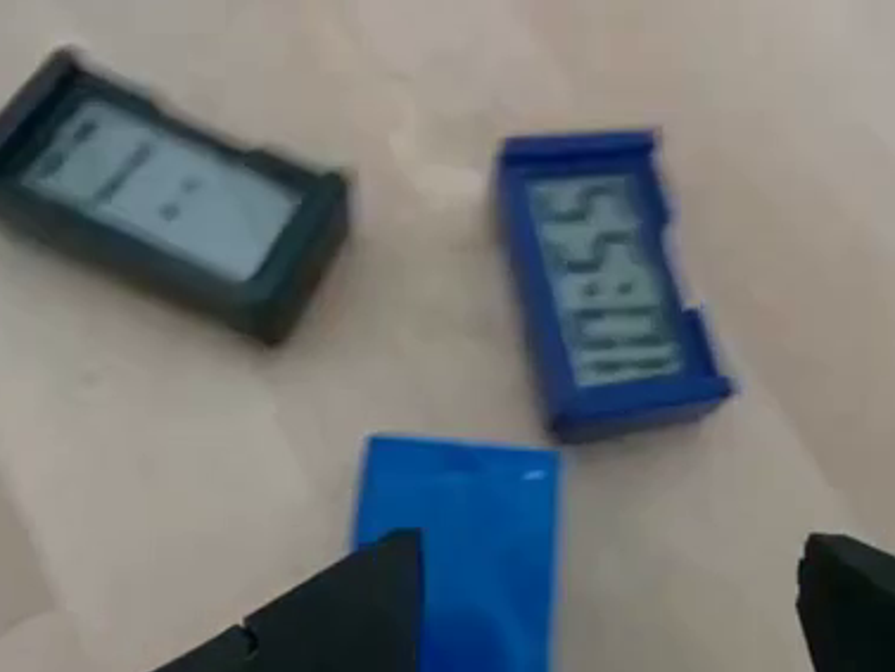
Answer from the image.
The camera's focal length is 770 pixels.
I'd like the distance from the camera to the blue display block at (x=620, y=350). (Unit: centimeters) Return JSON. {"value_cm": 14.4}
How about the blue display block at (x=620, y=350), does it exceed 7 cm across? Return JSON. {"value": false}
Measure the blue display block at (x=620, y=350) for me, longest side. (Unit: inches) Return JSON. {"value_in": 2.4}
